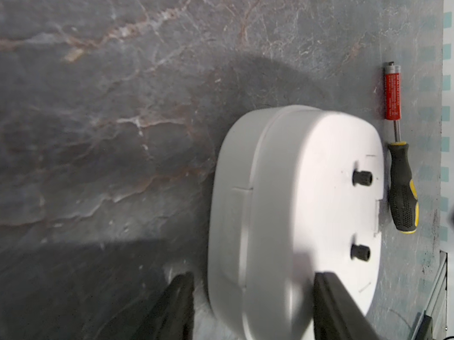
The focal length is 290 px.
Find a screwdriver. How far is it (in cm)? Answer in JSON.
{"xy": [403, 204], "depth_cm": 27.9}
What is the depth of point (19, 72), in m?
0.068
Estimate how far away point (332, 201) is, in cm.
11.1
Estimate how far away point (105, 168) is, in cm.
8.3
